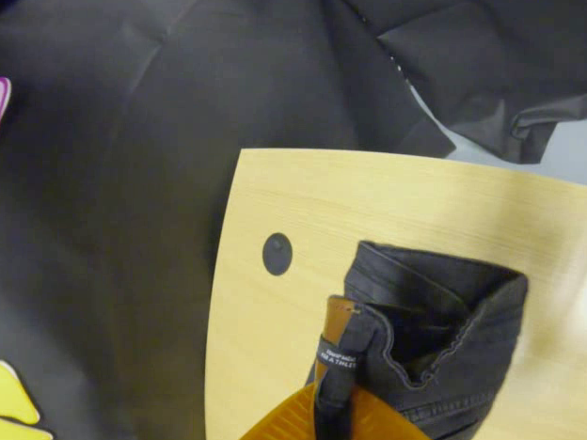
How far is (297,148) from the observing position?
0.508 metres

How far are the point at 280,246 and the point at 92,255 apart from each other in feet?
0.823

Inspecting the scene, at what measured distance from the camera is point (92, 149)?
12.16 inches

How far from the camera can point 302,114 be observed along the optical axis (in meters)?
0.482

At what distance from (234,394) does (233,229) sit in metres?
0.319

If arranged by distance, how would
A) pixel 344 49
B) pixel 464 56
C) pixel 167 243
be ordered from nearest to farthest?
pixel 167 243
pixel 344 49
pixel 464 56

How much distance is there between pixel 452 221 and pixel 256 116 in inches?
14.04

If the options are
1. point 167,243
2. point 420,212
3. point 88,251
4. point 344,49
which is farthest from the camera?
point 344,49

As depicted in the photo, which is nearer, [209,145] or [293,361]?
[293,361]

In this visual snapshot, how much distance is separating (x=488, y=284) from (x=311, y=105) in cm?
41.6

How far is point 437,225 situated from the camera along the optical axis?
237 mm

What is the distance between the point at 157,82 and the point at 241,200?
24.7cm

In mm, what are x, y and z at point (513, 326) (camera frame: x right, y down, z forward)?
(164, 87, 168)

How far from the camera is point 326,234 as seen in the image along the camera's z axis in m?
0.328

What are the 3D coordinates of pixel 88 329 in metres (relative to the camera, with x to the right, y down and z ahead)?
(-0.283, 0.151, 0.311)

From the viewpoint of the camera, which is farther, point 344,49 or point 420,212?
point 344,49

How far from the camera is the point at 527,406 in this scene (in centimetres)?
13.9

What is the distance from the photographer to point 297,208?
369 millimetres

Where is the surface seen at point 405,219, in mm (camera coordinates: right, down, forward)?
(102, -2, 262)

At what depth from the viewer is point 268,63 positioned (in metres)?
0.416

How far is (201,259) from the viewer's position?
46.9 cm

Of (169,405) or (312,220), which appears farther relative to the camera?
(169,405)

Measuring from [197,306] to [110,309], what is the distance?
161 millimetres
